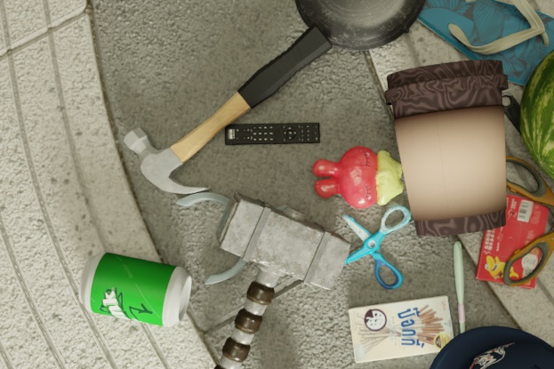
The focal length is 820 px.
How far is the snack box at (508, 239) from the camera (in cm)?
121.7
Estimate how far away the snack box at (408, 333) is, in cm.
120.6
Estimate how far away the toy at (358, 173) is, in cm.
119.5
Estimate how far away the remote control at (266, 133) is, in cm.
120.8
